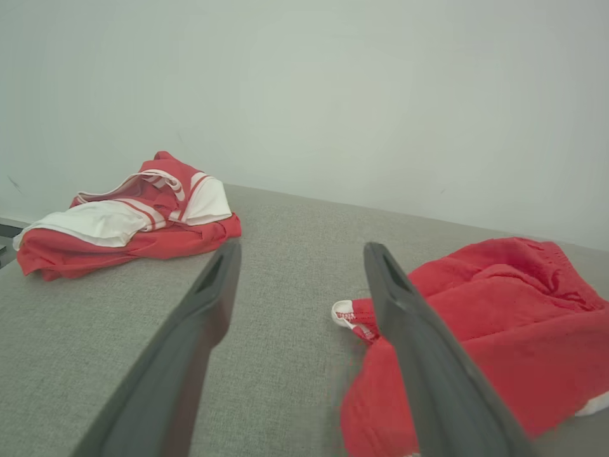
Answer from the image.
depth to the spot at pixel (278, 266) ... 32.1 cm
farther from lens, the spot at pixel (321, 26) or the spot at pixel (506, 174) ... the spot at pixel (506, 174)
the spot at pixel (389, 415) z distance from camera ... 17.8 cm
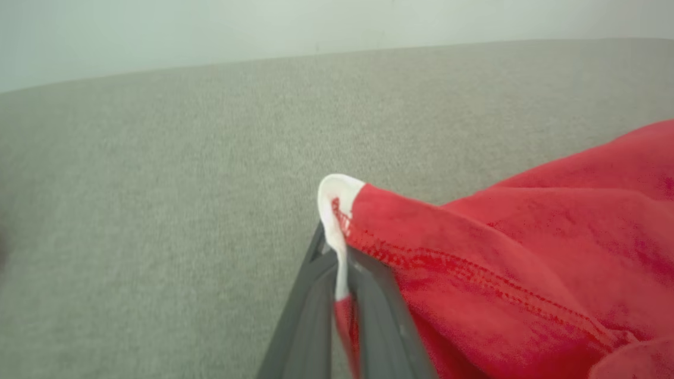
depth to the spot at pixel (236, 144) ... 18.9 cm
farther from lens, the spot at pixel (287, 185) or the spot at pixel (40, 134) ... the spot at pixel (40, 134)
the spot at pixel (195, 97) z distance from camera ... 22.8 cm
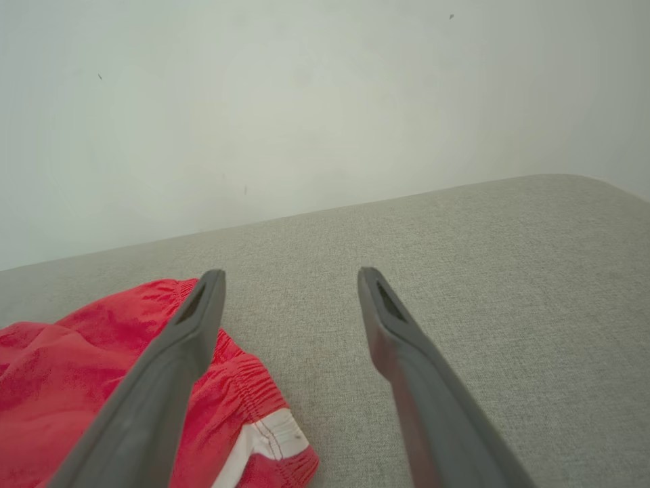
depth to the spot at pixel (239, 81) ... 55.4 cm
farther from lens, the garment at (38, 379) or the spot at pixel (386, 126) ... the spot at pixel (386, 126)
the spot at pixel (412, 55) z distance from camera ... 53.5 cm
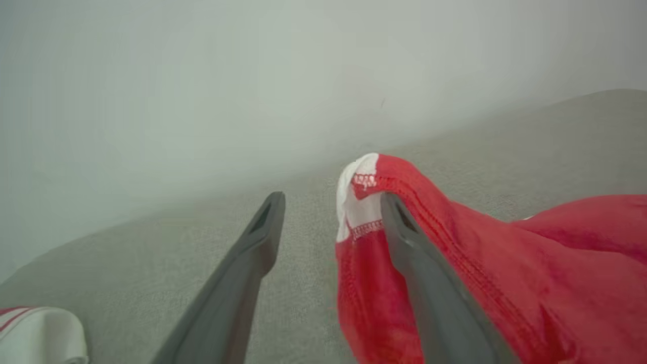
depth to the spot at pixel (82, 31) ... 28.2 cm
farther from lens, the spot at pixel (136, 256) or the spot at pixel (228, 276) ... the spot at pixel (136, 256)
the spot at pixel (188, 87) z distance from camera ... 35.3 cm
